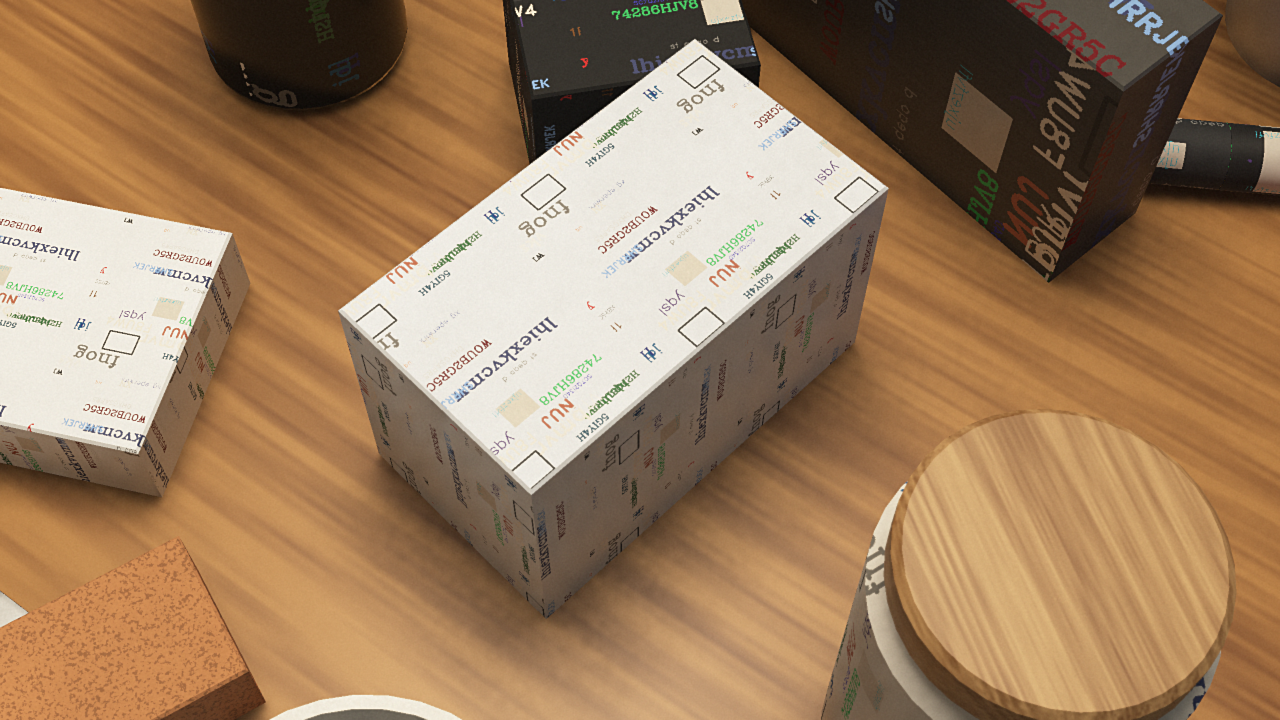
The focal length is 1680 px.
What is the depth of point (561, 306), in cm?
41.5
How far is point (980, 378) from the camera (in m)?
0.496
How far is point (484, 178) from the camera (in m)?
0.532
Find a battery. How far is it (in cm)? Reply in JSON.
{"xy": [1221, 157], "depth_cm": 51.4}
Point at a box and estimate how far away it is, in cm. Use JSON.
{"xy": [615, 320], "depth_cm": 41.3}
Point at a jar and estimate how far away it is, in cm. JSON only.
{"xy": [1038, 582], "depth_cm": 32.9}
